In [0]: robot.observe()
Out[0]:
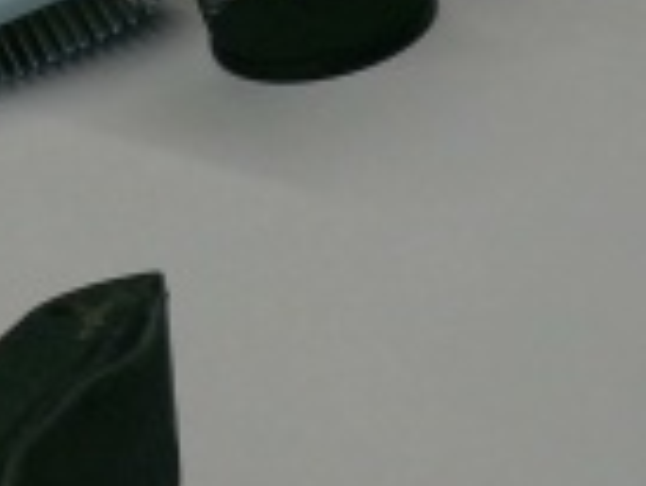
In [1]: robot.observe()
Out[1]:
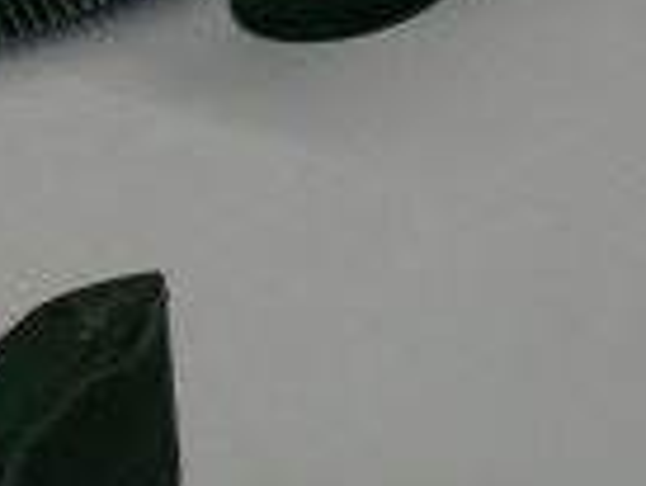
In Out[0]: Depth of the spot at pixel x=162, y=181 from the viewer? roughly 320 mm
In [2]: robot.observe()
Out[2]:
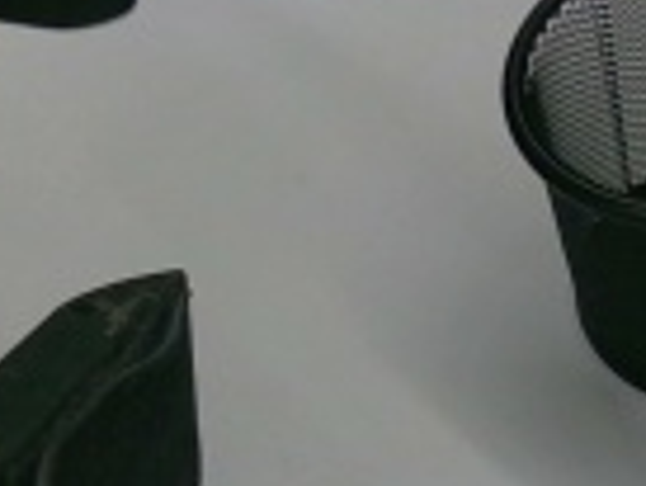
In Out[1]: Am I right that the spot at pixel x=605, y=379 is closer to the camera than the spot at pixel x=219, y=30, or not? yes
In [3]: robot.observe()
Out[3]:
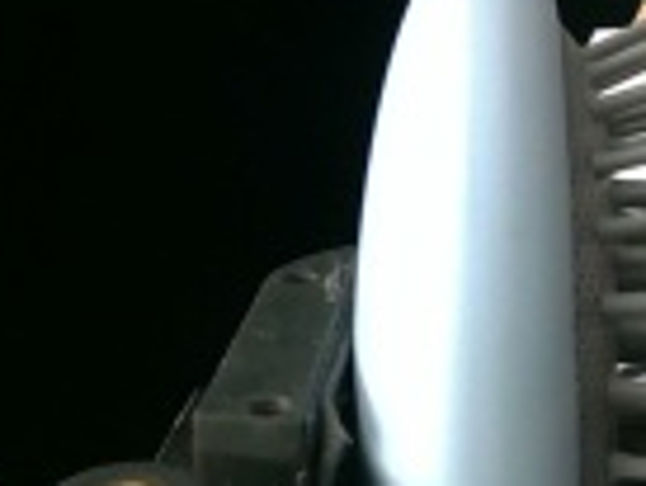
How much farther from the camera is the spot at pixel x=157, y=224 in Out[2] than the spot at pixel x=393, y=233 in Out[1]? 127 mm
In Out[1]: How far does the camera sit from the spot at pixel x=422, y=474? roughly 200 mm
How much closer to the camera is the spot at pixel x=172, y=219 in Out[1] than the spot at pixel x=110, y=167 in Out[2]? 125 mm
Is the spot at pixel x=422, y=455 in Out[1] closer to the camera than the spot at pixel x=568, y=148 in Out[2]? yes
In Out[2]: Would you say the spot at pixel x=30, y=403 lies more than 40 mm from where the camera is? yes
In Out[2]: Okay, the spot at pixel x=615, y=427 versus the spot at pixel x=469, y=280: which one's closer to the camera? the spot at pixel x=615, y=427
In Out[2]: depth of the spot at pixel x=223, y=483 roughly 315 mm
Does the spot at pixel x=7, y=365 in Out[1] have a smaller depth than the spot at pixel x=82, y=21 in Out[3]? yes
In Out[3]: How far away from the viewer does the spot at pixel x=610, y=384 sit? roughly 85 mm
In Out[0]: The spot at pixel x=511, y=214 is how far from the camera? roughly 269 mm
